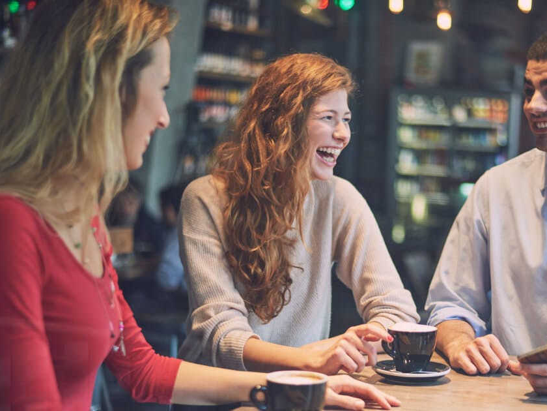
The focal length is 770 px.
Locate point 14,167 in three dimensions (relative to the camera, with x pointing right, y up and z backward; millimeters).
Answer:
(-384, 56, -1158)

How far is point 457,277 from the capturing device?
6.76 feet

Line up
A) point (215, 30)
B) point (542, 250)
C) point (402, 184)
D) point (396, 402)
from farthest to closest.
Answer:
1. point (402, 184)
2. point (215, 30)
3. point (542, 250)
4. point (396, 402)

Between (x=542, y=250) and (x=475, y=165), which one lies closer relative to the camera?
(x=542, y=250)

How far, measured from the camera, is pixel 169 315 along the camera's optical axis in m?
4.09

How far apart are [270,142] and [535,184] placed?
0.72 metres

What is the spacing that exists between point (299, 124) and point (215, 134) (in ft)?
19.6

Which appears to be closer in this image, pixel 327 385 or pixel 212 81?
pixel 327 385

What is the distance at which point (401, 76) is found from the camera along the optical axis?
30.7 feet

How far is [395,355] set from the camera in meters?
1.54

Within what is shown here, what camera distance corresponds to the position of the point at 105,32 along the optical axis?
1204 mm

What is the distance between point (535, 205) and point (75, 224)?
1274 mm

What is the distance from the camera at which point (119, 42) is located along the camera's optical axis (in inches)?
48.2

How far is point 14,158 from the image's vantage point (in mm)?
1159

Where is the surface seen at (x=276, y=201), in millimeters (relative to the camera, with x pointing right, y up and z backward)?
(7, 11, -1912)

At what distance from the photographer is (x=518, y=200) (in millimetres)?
2040

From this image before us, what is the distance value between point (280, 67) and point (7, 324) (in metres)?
1.12

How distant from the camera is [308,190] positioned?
6.45 ft

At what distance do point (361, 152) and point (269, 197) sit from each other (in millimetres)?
7702

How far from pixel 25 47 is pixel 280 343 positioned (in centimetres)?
100

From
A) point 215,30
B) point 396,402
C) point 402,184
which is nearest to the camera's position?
point 396,402

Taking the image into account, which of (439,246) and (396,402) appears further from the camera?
(439,246)

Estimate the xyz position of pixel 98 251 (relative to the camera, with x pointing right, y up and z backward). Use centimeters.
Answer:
(-30, -8, -135)
